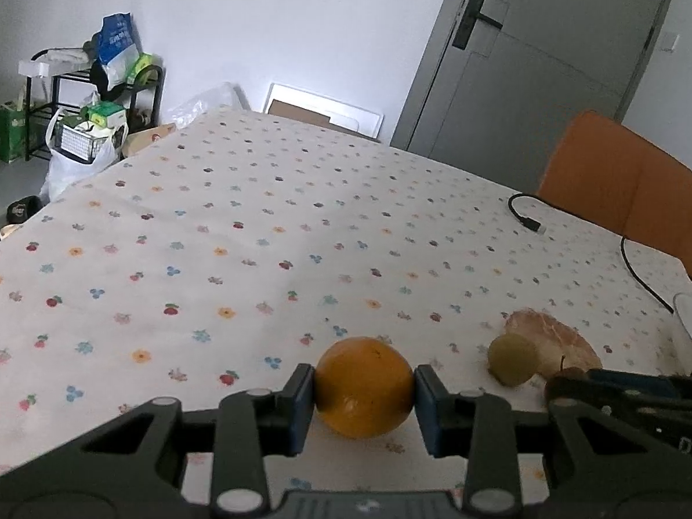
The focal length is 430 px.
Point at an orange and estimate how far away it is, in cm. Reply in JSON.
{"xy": [363, 383], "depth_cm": 13.2}
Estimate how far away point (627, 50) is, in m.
1.346
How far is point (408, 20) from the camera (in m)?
1.376
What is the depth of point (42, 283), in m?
0.156
